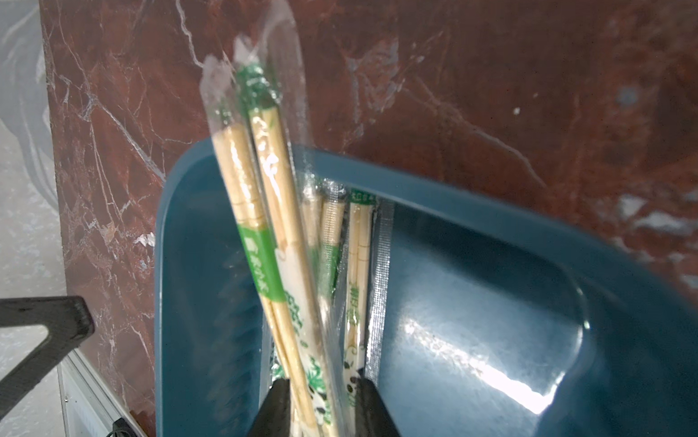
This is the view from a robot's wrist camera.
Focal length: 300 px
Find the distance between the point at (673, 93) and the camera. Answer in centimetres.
about 9.3 cm

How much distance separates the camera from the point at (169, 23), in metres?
about 0.190 m

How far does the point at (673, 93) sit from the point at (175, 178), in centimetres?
about 16.2 cm

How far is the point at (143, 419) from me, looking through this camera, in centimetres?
about 32.6 cm

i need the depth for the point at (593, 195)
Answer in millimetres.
about 105 mm

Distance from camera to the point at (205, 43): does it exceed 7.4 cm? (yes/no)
yes

